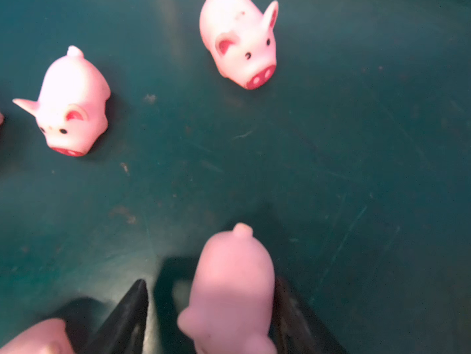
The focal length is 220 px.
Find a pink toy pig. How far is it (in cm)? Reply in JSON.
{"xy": [224, 320], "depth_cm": 7.6}
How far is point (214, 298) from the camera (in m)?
0.079
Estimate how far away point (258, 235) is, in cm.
10.6
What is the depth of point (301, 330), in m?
0.066
